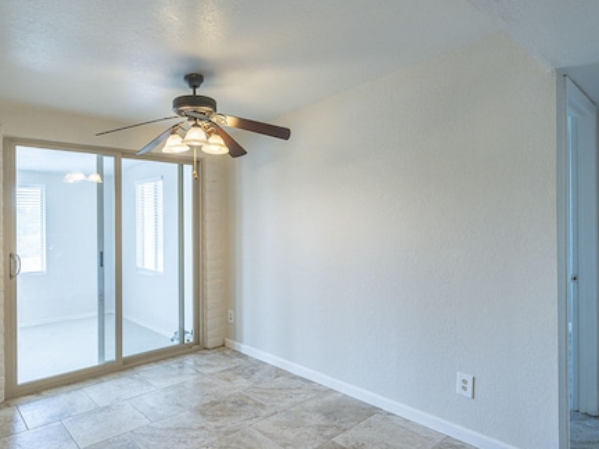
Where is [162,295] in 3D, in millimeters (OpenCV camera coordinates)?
(-1448, 752, 4010)

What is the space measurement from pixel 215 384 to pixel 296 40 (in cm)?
264

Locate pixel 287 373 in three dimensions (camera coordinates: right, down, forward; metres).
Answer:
(-0.12, 1.33, 3.50)

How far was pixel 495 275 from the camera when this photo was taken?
2.32 m

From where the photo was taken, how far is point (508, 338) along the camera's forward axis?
2283mm

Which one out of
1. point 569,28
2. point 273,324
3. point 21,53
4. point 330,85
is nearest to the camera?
point 569,28

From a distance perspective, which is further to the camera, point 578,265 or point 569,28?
point 578,265

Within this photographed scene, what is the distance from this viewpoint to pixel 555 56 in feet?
6.54

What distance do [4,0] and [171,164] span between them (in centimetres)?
239

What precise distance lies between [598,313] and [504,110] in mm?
1729

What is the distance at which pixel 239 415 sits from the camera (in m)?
2.70

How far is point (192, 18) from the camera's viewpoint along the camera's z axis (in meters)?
1.83

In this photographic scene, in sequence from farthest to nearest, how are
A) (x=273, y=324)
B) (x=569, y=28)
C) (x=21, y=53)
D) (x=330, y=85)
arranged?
(x=273, y=324) → (x=330, y=85) → (x=21, y=53) → (x=569, y=28)

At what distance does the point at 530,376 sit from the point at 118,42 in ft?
9.24

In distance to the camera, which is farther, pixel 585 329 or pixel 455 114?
pixel 585 329

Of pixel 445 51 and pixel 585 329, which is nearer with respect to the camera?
pixel 445 51

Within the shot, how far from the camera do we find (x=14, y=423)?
2.48 metres

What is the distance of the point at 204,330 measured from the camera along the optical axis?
4123 mm

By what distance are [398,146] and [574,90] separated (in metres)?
1.01

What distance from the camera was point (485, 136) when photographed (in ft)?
7.68

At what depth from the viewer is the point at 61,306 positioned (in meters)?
3.22

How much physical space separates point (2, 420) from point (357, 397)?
2508 millimetres

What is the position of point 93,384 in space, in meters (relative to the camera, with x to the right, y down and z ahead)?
(-1.73, 1.34, 3.14)
